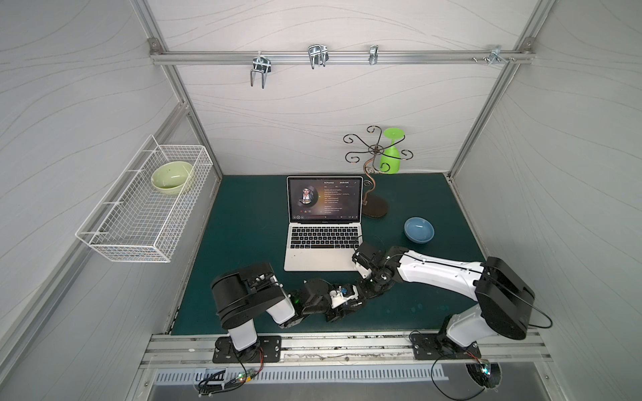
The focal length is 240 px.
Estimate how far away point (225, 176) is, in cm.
126.4
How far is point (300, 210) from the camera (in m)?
1.023
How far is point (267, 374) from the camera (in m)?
0.713
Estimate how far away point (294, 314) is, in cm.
64.8
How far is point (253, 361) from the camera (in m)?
0.724
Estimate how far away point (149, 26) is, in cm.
75.0
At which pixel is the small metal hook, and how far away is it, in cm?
(373, 58), 79.5 cm
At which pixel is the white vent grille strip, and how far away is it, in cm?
(203, 375), 71.5 cm
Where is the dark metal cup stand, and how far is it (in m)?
(376, 207), 1.099 m
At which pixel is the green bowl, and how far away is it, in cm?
(169, 177), 74.6 cm
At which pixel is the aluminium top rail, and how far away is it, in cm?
(156, 56), 78.0 cm
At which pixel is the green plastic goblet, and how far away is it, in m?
(390, 161), 0.976 m
